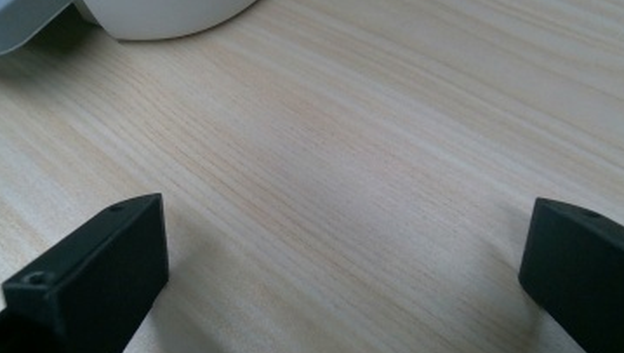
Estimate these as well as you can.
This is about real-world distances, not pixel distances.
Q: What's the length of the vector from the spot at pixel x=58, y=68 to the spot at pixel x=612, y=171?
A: 18.4 cm
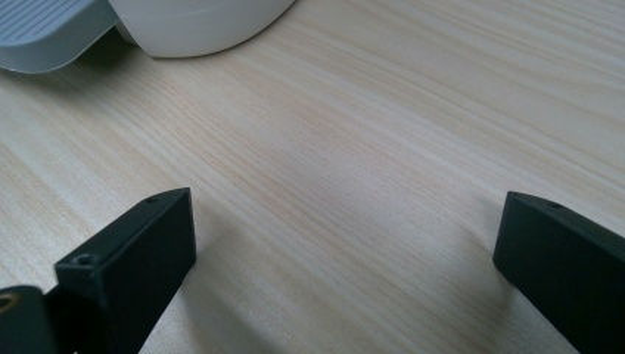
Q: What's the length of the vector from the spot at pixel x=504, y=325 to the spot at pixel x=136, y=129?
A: 13.9 cm
